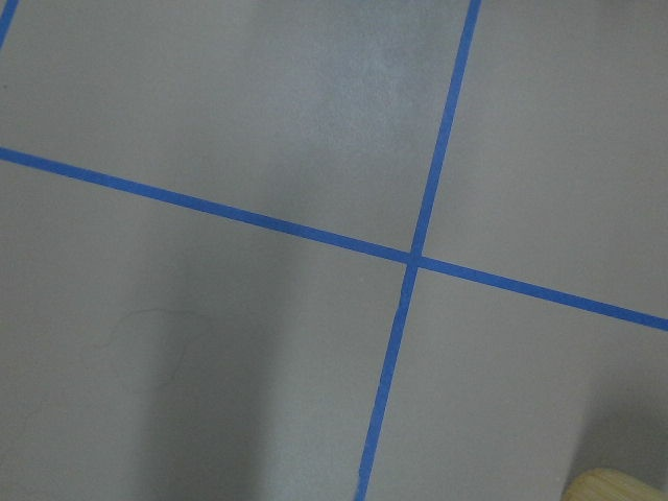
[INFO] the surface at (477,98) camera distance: 44 cm.
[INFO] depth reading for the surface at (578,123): 44 cm.
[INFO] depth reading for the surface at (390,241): 42 cm.
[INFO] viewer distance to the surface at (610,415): 41 cm.
